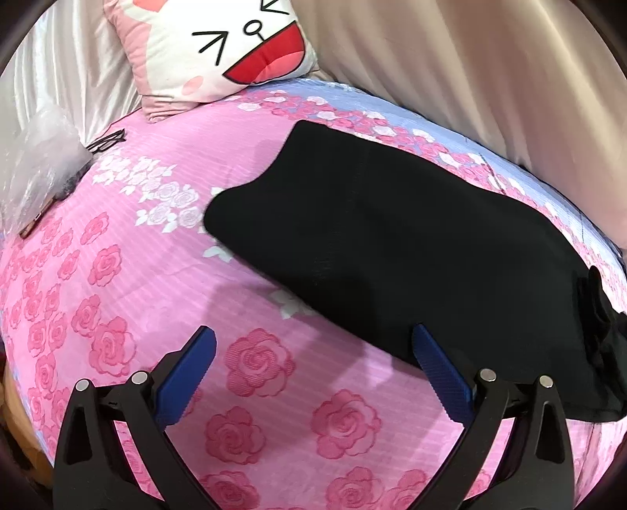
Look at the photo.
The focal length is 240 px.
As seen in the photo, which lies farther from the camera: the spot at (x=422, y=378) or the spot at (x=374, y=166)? the spot at (x=374, y=166)
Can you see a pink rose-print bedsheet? yes
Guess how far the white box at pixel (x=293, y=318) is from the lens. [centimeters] can't see any white box
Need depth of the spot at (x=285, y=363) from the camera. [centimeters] 11.8 cm
